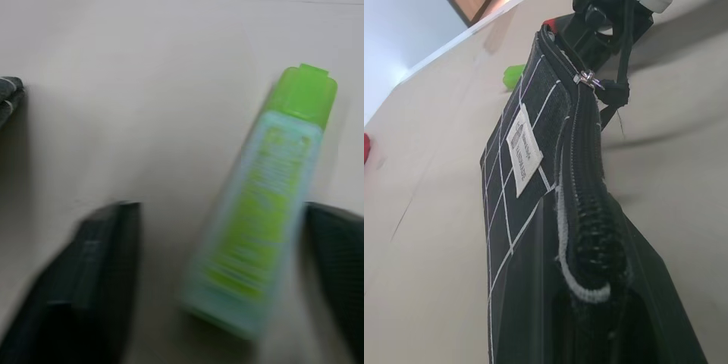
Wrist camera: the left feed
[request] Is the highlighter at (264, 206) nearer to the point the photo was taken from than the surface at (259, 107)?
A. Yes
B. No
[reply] A.
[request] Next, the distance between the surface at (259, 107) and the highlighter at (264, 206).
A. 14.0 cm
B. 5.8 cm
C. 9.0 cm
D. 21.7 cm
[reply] B.
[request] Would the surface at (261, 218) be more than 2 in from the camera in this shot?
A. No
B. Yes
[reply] B.
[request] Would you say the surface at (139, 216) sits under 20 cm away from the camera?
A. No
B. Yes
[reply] B.
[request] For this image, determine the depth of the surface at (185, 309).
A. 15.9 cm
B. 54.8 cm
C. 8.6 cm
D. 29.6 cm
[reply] C.
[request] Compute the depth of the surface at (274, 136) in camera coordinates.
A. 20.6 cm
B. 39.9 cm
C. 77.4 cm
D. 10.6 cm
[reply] D.
